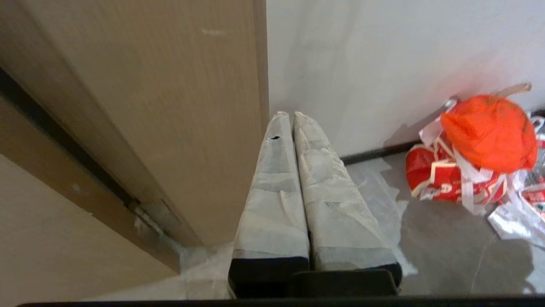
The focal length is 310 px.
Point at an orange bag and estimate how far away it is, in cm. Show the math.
Pixel: (488, 127)
Edges: (470, 98), (514, 171)
Span in the image = √((514 − 470)² + (171 − 98)²) = 85 px
True span ≈ 19.1 cm
Distance from the camera = focal length × true span / span in the image = 310 × 19.1 / 85 = 69.7 cm
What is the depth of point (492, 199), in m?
0.823
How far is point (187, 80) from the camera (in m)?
0.336
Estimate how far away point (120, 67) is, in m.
0.304
